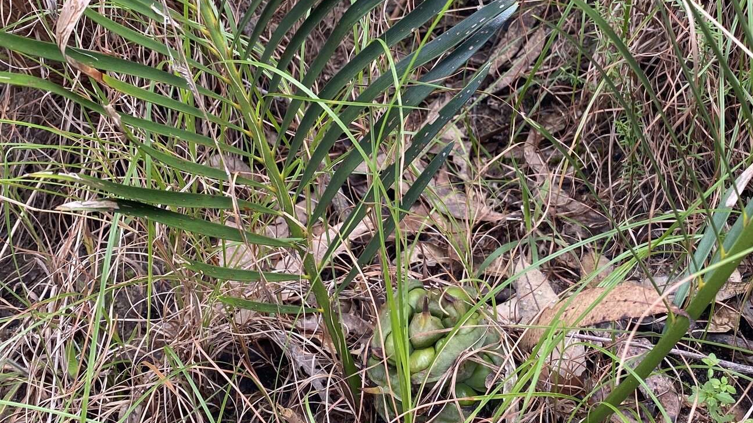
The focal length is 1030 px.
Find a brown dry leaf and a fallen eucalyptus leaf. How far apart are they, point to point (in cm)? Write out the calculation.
Brown dry leaf: at (626, 300), depth ≈ 67.1 cm
Fallen eucalyptus leaf: at (537, 324), depth ≈ 65.4 cm
Difference across the image ≈ 6.1 cm
Depth difference = 67.1 − 65.4 = 1.7 cm
Distance = √(difference across the image² + depth difference²) = √(6.1² + 1.7²) = 6.3 cm
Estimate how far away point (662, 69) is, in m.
0.769
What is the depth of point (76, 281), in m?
0.730
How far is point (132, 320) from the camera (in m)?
0.728
